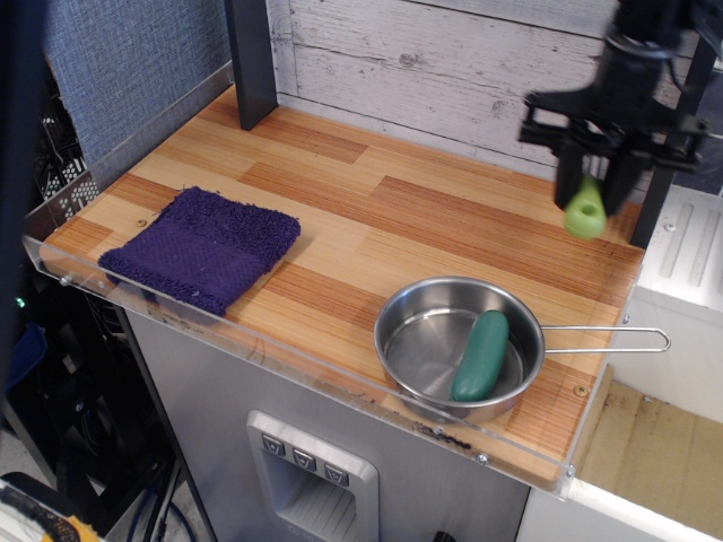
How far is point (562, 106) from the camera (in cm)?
39.0
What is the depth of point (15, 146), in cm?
13.6
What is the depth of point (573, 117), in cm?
40.2
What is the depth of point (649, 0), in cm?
33.6
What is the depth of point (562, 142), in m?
0.40
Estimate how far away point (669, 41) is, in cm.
35.0
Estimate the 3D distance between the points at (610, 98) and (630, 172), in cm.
4.7
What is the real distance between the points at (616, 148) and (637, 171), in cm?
1.8
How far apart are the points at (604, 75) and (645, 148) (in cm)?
5.2
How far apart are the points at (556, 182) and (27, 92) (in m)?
0.34
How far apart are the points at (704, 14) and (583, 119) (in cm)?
8.3
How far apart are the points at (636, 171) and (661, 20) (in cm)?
8.8
